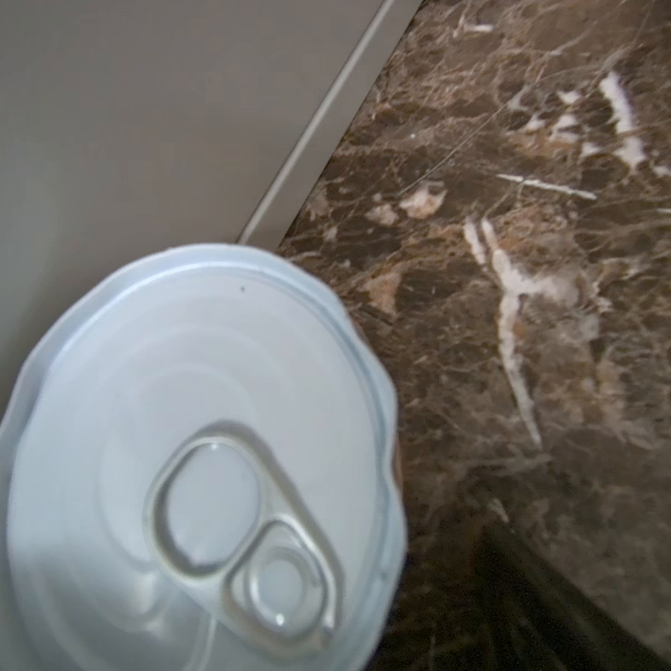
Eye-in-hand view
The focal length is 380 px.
(1) can u tell if the pale-lidded can @ x=187, y=464 is left or right of gripper
Format: JSON
Solution: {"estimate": "left"}
(2) What's the distance from my viewpoint to the pale-lidded can @ x=187, y=464 (millimetres)? Format: JSON
Solution: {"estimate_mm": 62}
